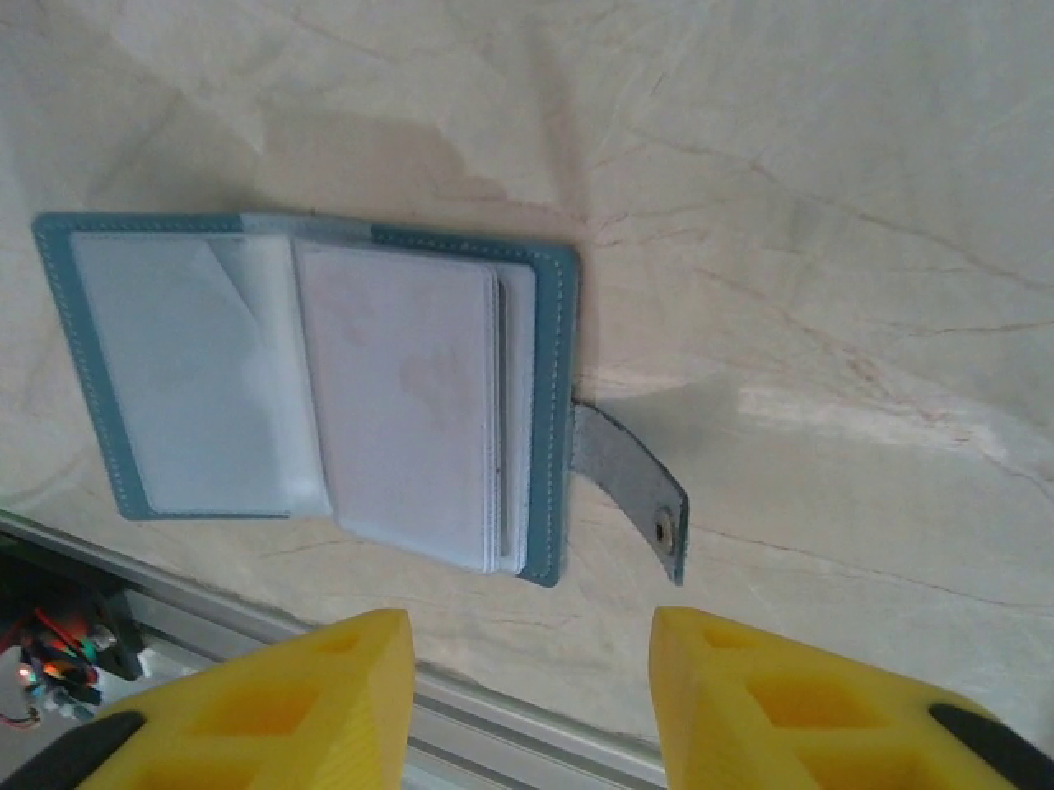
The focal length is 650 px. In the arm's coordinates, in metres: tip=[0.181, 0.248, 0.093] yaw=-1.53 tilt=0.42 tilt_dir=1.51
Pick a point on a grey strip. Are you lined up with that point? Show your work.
Grey strip: at (610, 453)
Spot straight below the gripper: (661, 411)
Error right in the image: about -0.010 m
Error up in the image: about -0.011 m
Image right, in the arm's axes = (cos(yaw), sin(yaw)) = (cos(-1.53), sin(-1.53)) = (0.041, -0.999)
Image up, in the arm's axes = (-sin(yaw), cos(yaw)) = (0.999, 0.041)
Move = error right * image right + error up * image up = -0.010 * (0.041, -0.999) + (-0.011) * (0.999, 0.041) = (-0.011, 0.010) m
Goal = tip + move = (0.181, 0.248) + (-0.011, 0.010) = (0.170, 0.258) m
Distance to move = sqrt((-0.011)^2 + 0.010^2) = 0.015 m
Lined up (within 0.02 m)? 0.015 < 0.02, so yes
